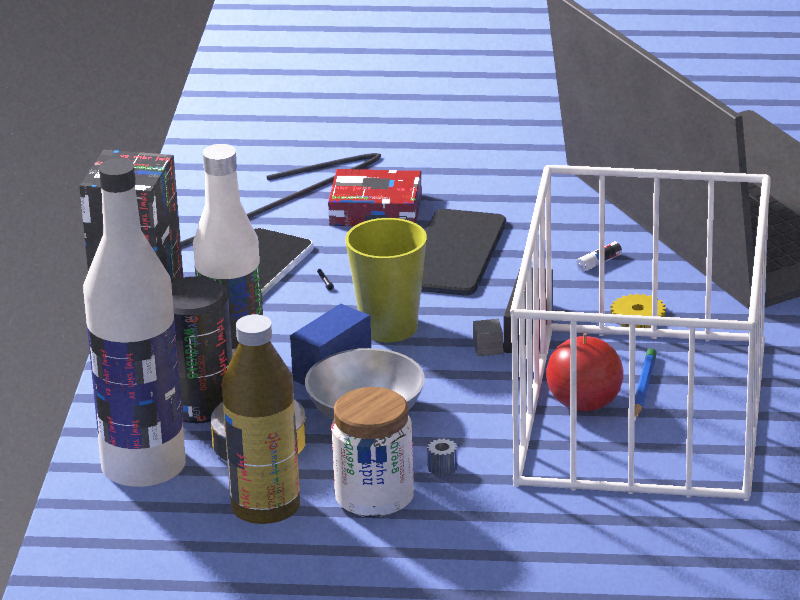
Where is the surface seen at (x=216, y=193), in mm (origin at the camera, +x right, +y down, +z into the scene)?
(-166, -96, 2639)

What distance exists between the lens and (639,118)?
2.868 m

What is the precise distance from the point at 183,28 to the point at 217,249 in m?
2.223

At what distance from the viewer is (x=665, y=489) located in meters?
2.543

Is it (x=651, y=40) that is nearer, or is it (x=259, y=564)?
(x=259, y=564)

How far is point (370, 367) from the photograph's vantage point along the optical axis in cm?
270.3

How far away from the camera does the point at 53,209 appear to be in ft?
14.134

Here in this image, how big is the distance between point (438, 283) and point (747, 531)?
1.622 feet

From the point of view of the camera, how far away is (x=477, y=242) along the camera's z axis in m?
2.927

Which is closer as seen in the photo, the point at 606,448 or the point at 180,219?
the point at 606,448

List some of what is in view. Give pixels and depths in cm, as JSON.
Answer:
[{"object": "block", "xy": [328, 338], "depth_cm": 269.6}, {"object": "gear", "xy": [442, 457], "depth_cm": 257.7}]

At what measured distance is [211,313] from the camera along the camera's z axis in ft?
8.577

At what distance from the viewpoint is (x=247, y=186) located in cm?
306.2

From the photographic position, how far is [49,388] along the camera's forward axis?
3881 millimetres

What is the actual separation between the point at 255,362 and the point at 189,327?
16.9 centimetres

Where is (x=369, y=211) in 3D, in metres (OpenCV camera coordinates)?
(-0.031, -0.090, 2.969)

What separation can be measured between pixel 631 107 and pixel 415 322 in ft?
1.025
